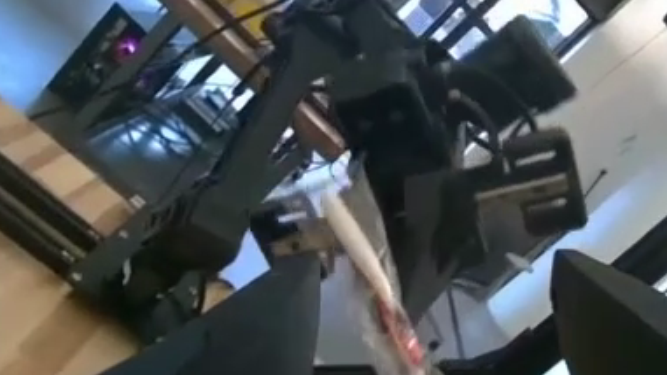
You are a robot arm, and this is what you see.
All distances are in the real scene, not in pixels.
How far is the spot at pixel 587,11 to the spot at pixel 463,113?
442.7 centimeters
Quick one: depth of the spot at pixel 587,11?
414.5 centimeters
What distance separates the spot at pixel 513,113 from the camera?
34.7 centimeters
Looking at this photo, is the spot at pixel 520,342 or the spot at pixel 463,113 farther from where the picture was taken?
the spot at pixel 520,342
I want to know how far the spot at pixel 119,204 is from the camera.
77.3 centimeters
